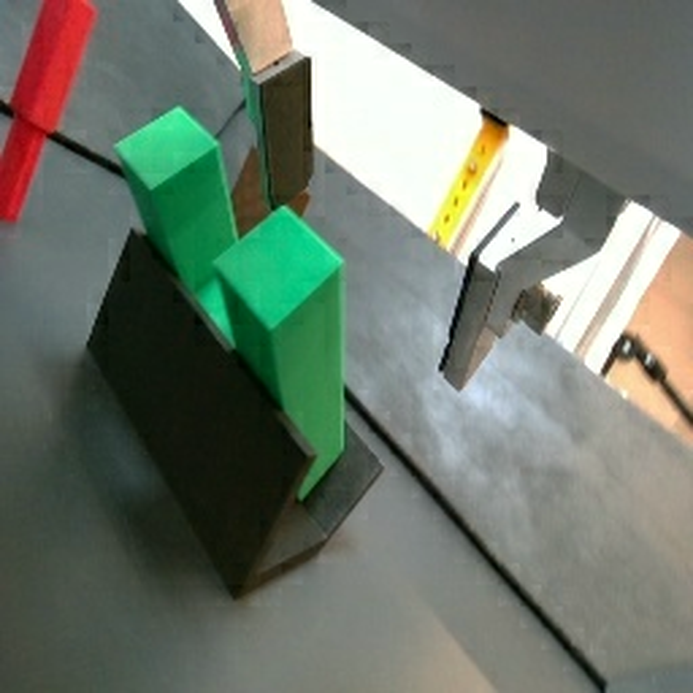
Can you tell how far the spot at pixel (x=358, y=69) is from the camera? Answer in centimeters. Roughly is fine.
From the viewpoint of this photo, the spot at pixel (x=358, y=69) is 64cm away.

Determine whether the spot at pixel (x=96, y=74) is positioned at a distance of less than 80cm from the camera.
yep

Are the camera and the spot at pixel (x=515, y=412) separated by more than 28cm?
yep

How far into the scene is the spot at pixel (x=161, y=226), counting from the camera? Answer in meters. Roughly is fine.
The spot at pixel (x=161, y=226) lies at roughly 0.16m from the camera.

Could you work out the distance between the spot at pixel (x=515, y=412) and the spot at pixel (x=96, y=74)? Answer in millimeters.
The spot at pixel (x=515, y=412) and the spot at pixel (x=96, y=74) are 483mm apart.

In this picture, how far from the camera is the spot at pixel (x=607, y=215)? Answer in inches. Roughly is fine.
Measured from the camera, the spot at pixel (x=607, y=215) is 3in away.

